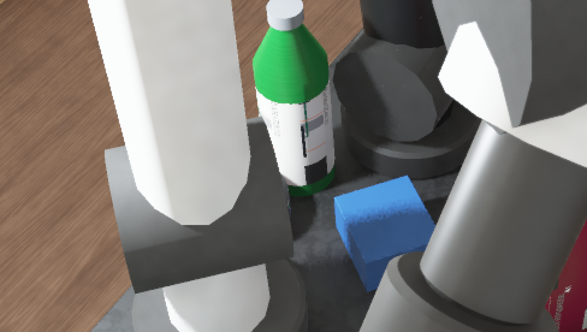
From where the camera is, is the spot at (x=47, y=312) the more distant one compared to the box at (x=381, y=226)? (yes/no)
yes
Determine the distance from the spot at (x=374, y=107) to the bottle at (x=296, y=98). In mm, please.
about 91 mm
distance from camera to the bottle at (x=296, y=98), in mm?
about 993 mm
